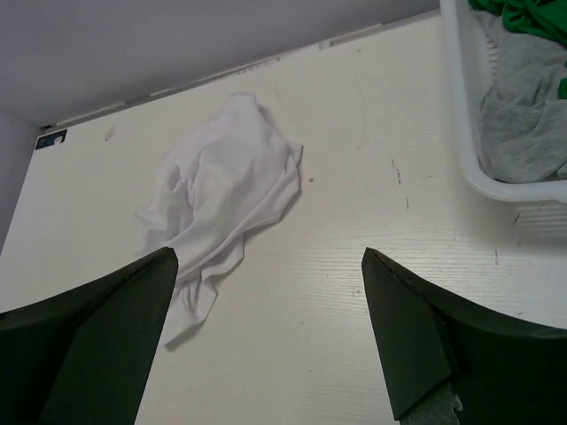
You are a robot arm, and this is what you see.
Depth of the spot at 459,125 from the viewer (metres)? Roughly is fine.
The spot at 459,125 sits about 0.30 metres away.
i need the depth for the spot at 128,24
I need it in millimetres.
Roughly 548 millimetres from the viewpoint.
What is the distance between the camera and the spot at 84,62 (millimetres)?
It's 636 millimetres away.
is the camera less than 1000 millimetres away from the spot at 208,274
Yes
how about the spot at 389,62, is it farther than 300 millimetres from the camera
Yes
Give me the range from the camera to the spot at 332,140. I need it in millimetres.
It's roughly 465 millimetres from the lens.
